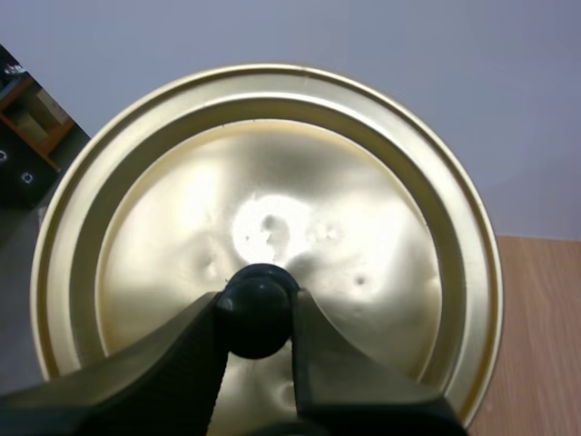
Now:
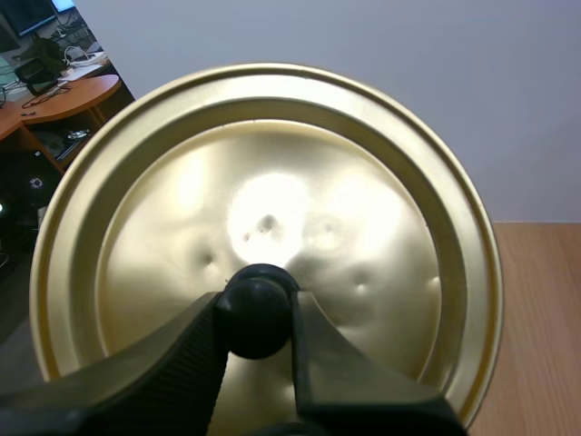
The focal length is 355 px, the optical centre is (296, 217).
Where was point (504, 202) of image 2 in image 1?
[539, 217]
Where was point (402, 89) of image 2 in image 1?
[422, 62]
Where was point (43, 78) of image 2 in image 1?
out of view
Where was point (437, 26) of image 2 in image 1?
out of view
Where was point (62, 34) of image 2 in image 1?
out of view
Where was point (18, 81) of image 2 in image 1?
out of view
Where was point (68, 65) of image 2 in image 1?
out of view
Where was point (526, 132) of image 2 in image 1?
out of view
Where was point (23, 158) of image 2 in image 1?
out of view
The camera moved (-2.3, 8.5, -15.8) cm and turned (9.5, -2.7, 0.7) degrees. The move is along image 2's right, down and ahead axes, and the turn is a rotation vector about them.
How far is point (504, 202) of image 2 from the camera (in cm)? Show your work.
In image 1: (539, 217)
Lens distortion: small
Without the rotation = (539, 217) rotated by (-9.5, 2.7, -0.7) degrees = (568, 274)
Shift in y = 274 − 202 = 72 px
Pixels from centre = 274 − 217 = 57 px
Depth = (focal length × move down − pixels from centre × move ahead) / shift = (355 × 8.5 − 57 × (-15.8)) / 72 = (3017.5 − (-900.6)) / 72 = 3918.1 / 72 = 54.4 cm
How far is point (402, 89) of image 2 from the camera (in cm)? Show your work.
In image 1: (422, 62)
Lens distortion: small
Without the rotation = (422, 62) rotated by (-9.5, 2.7, -0.7) degrees = (432, 124)
Shift in y = 124 − 89 = 35 px
Pixels from centre = 124 − 217 = -93 px
Depth = (focal length × move down − pixels from centre × move ahead) / shift = (355 × 8.5 − (-93) × (-15.8)) / 35 = (3017.5 − 1469.4) / 35 = 1548.1 / 35 = 44.2 cm
